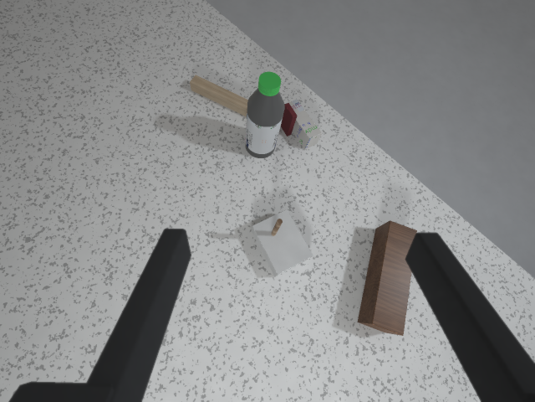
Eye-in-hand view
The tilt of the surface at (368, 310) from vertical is 0 deg.
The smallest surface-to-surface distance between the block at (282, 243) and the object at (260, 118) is 113 mm.
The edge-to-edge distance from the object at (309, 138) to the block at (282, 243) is 138 mm.
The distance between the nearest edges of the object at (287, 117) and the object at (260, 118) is 27 mm.
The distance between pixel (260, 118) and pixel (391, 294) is 312 mm.
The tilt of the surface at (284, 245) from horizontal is 0 deg.
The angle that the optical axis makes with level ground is 68 deg.
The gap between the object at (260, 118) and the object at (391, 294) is 226 mm.
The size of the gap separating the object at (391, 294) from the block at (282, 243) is 97 mm.
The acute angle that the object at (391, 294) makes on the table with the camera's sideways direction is 71 deg.
